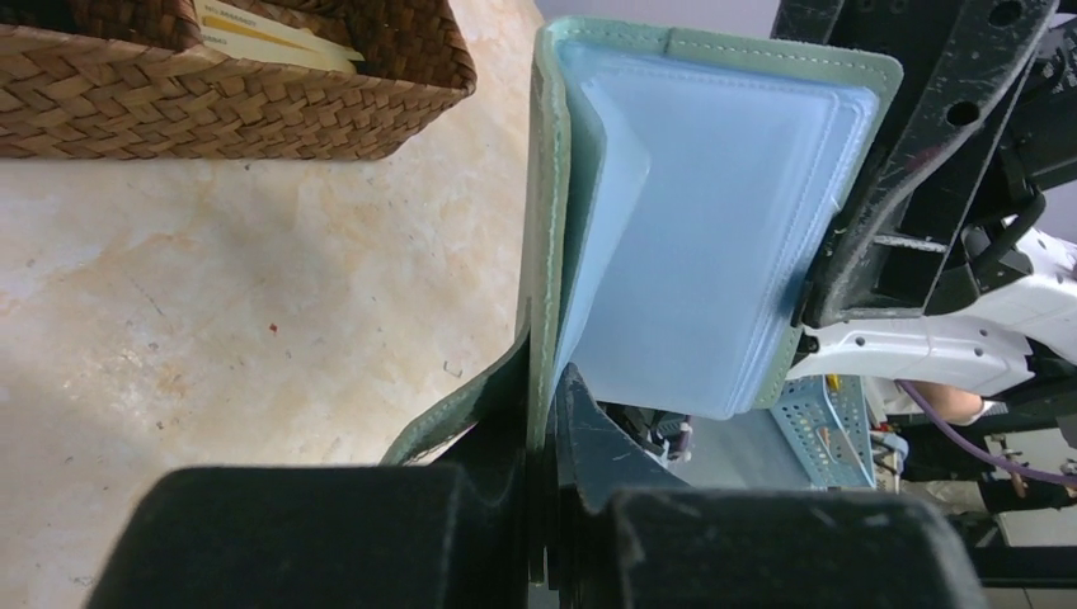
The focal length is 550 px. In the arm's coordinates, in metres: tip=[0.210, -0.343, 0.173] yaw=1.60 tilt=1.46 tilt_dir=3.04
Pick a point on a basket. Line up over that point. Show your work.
Basket: pixel (121, 91)
Going straight down, the gripper lands at: (273, 467)
Error right in the picture ≈ -0.106 m
Error up in the picture ≈ 0.091 m
Picture right, in the arm's axes = (cos(yaw), sin(yaw)) = (cos(1.60), sin(1.60)) = (-0.029, 1.000)
Picture up, in the arm's axes = (-sin(yaw), cos(yaw)) = (-1.000, -0.029)
Move = error right · picture right + error up · picture up = -0.106 · (-0.029, 1.000) + 0.091 · (-1.000, -0.029) = (-0.088, -0.109) m
New position = tip + move = (0.210, -0.343) + (-0.088, -0.109) = (0.122, -0.452) m
Distance to move = √((-0.088)² + (-0.109)²) = 0.140 m
Already lined up (within 0.02 m)? 0.140 ≥ 0.02, so no
